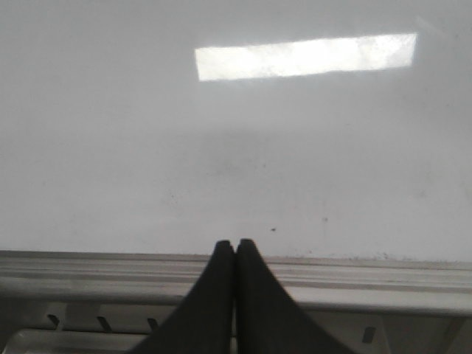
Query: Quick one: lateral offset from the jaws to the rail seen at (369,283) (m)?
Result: right 0.061
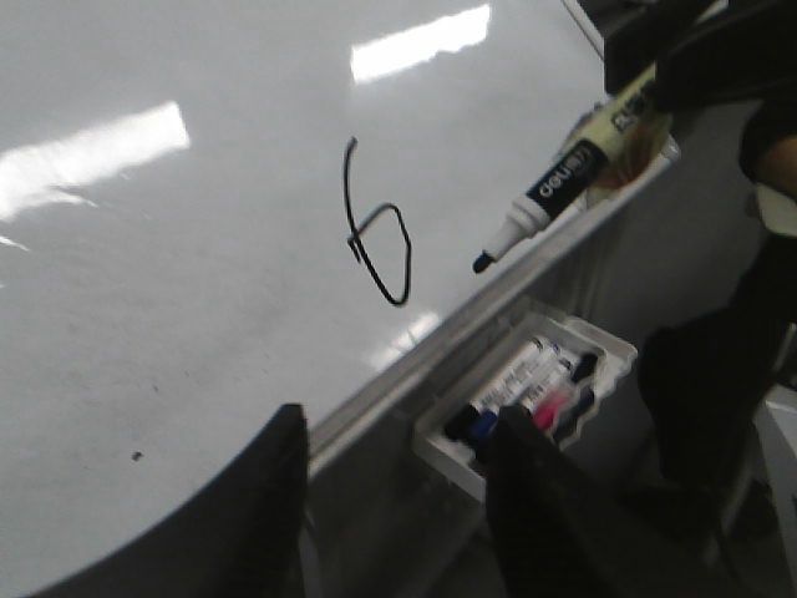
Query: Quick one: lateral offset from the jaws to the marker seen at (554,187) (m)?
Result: right 0.052
